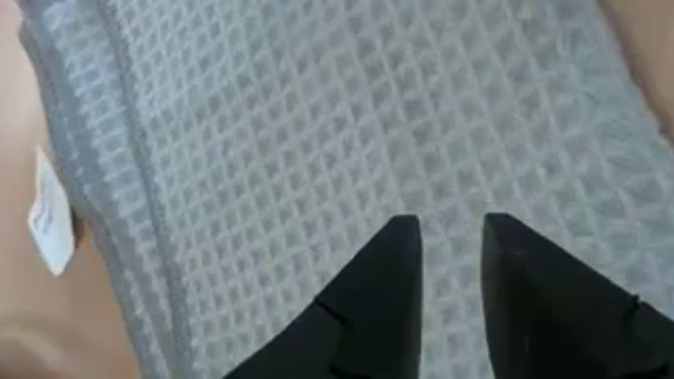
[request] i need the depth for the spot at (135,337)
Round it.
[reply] About 25 cm
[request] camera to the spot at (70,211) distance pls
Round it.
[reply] About 27 cm
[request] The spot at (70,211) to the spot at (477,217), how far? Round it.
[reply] About 18 cm
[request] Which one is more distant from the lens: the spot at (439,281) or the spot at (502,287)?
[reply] The spot at (439,281)
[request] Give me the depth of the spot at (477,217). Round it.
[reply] About 16 cm
